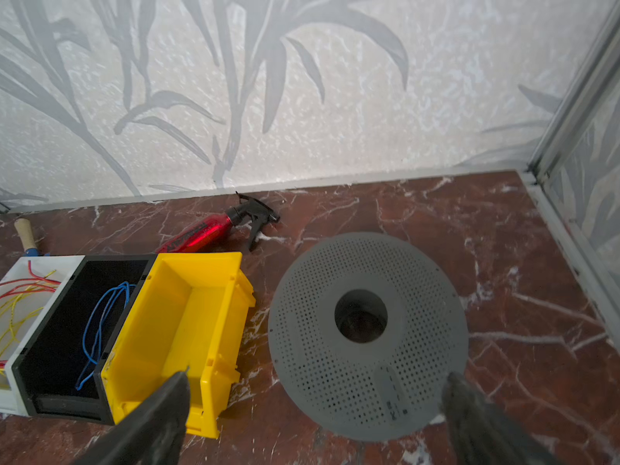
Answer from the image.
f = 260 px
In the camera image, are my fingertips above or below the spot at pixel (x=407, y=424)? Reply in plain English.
In the camera image, the fingertips are above the spot at pixel (x=407, y=424).

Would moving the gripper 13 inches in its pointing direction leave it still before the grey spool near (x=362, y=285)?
nope

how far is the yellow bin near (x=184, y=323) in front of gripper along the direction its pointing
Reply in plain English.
Only counting the approach direction, the yellow bin near (x=184, y=323) is forward of the fingertip plane by 21.9 centimetres.

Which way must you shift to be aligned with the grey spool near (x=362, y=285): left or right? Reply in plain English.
In this image, the grey spool near (x=362, y=285) sits on the gripper's right.

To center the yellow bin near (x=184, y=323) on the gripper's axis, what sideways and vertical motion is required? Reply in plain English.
Aligning the claw with the yellow bin near (x=184, y=323) in the gripper's frame takes 17.8 centimetres left and 18.5 centimetres down.

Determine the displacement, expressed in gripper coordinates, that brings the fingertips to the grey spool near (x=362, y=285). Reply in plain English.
Using the gripper's own axes, the move from the fingertips to the grey spool near (x=362, y=285) is 6.0 centimetres right, 9.5 centimetres down and 18.0 centimetres forward.

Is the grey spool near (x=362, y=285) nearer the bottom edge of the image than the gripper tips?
Nope.

